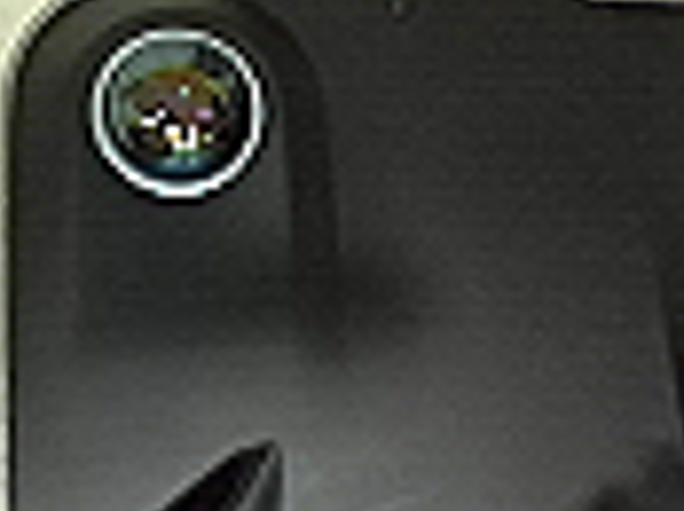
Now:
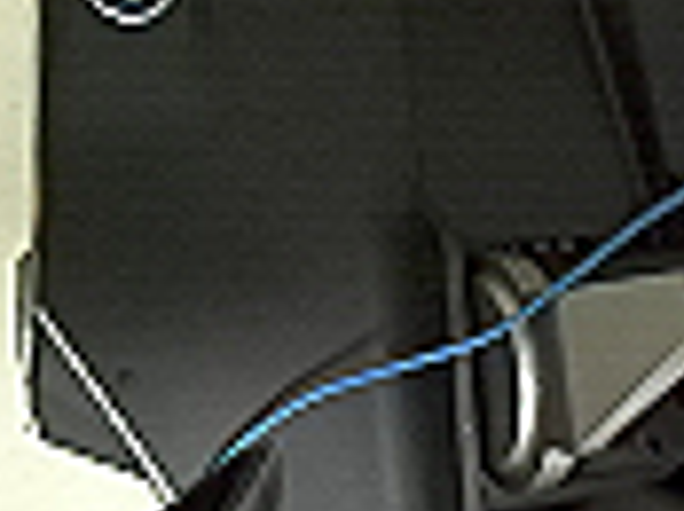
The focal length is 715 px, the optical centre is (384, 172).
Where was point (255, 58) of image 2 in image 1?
[399, 238]
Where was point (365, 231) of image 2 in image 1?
out of view
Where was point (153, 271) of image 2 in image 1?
out of view
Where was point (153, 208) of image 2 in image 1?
out of view
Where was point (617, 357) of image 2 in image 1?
out of view
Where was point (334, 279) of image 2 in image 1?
out of view
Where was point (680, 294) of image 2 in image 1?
out of view
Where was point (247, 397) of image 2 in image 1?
out of view
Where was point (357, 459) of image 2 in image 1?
out of view
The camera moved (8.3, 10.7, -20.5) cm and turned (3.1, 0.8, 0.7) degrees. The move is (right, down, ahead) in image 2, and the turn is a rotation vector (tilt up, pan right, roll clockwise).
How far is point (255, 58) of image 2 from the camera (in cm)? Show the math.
Match in image 1: (399, 238)
Lens distortion: small
Without the rotation = (399, 238) rotated by (-3.1, -0.8, -0.7) degrees = (390, 277)
Shift in y = 277 − 58 = 219 px
Pixels from centre = 277 − 172 = 105 px
Depth = (focal length × move down − pixels from centre × move ahead) ÷ shift = (715 × 10.7 − 105 × (-20.5)) ÷ 219 = (7650.5 − (-2152.5)) ÷ 219 = 9803 ÷ 219 = 44.8 cm
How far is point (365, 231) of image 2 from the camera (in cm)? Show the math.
Match in image 1: out of view, so can't triangulate
Depth by eye ≈ 43.2 cm
